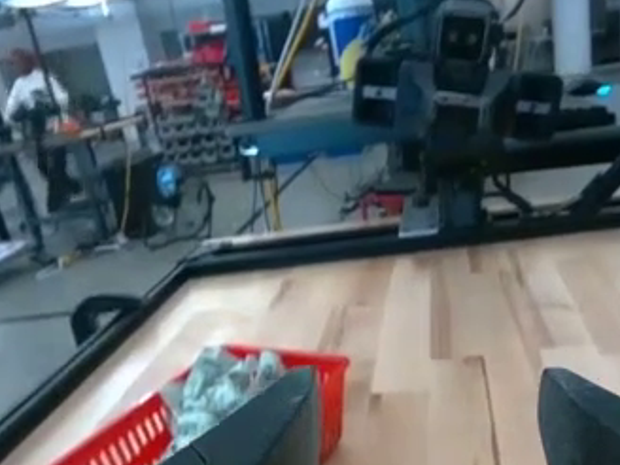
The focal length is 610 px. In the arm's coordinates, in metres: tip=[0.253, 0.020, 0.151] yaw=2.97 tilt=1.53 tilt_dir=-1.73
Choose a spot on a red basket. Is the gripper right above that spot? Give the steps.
Red basket: at (120, 452)
Spot straight below the gripper: below the image
Offset right in the image ≈ -0.174 m
Offset up in the image ≈ 0.182 m
Image right, in the arm's axes = (cos(yaw), sin(yaw)) = (cos(2.97), sin(2.97)) = (-0.985, 0.171)
Image up, in the arm's axes = (-sin(yaw), cos(yaw)) = (-0.171, -0.985)
Move = offset right × image right + offset up × image up = -0.174 × (-0.985, 0.171) + 0.182 × (-0.171, -0.985) = (0.140, -0.209) m
New position = tip + move = (0.253, 0.020) + (0.140, -0.209) = (0.393, -0.189) m
Length of the move = √(0.140² + (-0.209)²) = 0.252 m
Lined up (within 0.02 m)? 0.252 ≥ 0.02, so no
